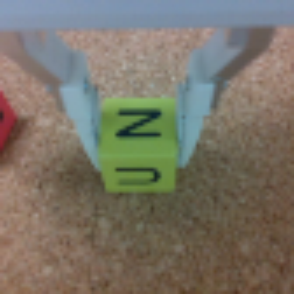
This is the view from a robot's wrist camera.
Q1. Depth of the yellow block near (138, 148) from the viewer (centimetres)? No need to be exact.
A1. 17 cm

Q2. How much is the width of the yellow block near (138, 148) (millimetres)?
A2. 35 mm

